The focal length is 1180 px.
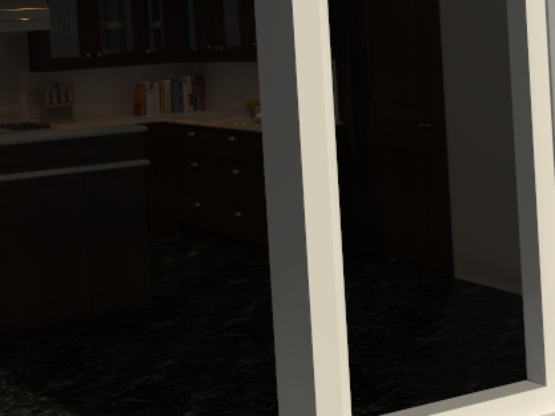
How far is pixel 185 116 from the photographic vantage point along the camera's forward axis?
9.43 metres

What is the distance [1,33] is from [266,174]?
283 inches

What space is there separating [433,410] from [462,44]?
453cm

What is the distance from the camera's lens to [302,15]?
93.0 inches

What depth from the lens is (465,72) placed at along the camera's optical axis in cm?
700

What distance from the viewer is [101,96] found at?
383 inches

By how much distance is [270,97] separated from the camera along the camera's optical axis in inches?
97.2

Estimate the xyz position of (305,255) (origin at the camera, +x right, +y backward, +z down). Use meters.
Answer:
(0.06, -2.43, 0.09)

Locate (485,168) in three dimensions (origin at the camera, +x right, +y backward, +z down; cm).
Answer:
(120, -697, -24)

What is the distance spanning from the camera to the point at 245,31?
28.3 ft

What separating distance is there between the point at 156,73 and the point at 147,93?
0.98ft

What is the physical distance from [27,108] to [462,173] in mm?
3904

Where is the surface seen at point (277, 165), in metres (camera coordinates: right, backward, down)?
(0.00, -2.48, -0.09)

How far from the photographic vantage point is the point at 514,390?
9.40 ft

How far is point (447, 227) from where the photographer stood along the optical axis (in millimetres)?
7315

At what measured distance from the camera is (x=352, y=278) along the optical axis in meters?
7.47
